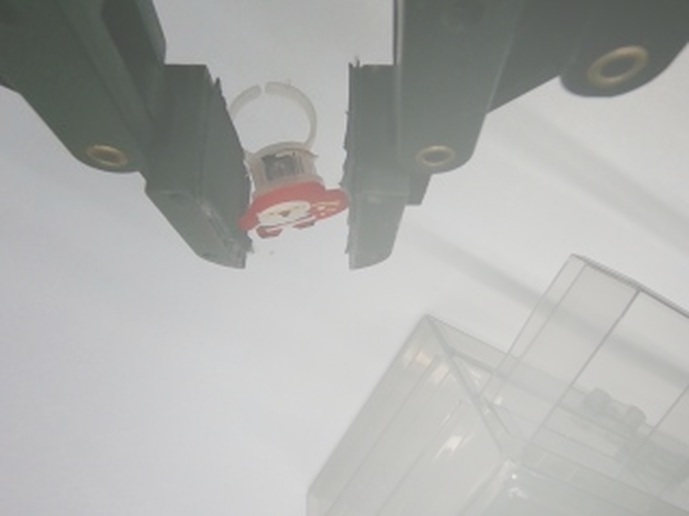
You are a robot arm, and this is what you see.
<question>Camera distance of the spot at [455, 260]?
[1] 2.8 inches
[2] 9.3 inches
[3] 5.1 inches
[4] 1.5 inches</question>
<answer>[2] 9.3 inches</answer>
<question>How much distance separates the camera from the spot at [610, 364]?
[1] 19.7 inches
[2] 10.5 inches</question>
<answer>[2] 10.5 inches</answer>
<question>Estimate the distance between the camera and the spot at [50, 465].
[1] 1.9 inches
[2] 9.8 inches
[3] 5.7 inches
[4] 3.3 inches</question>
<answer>[2] 9.8 inches</answer>
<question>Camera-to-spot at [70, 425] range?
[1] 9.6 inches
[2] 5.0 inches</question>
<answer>[1] 9.6 inches</answer>
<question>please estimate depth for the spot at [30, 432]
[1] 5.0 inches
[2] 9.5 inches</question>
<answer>[2] 9.5 inches</answer>
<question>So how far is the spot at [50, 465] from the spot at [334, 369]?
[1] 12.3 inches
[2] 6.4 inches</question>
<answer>[2] 6.4 inches</answer>
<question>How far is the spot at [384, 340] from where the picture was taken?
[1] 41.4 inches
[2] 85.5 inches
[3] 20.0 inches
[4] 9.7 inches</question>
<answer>[4] 9.7 inches</answer>
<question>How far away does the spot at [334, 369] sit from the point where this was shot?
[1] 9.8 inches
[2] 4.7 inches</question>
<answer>[1] 9.8 inches</answer>
